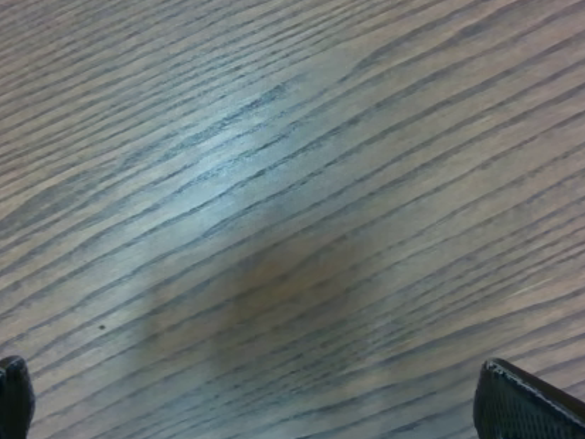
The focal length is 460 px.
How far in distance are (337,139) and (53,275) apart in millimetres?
132

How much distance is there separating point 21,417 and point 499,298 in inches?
6.88

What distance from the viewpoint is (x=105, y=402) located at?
0.186m

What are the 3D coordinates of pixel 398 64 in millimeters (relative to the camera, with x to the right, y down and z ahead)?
(43, -64, 193)

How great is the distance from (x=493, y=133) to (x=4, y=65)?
8.14 inches

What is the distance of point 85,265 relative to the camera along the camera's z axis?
186 mm

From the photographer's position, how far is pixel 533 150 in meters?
0.196

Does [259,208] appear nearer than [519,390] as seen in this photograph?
No

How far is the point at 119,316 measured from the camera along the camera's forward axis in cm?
18.6

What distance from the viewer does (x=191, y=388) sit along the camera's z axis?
0.188 meters

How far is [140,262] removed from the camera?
0.613 ft

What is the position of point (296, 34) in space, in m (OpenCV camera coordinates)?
(0.001, -0.077, 0.190)

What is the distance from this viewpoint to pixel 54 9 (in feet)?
0.607

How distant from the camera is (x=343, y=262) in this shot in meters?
0.191

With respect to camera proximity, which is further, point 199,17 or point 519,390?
point 199,17

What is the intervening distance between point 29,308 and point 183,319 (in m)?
0.066

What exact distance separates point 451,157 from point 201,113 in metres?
0.104

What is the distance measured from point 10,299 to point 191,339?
79mm

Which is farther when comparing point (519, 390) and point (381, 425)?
point (381, 425)

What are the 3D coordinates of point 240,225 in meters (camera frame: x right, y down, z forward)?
(-0.022, 0.003, 0.189)

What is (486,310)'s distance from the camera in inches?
7.65
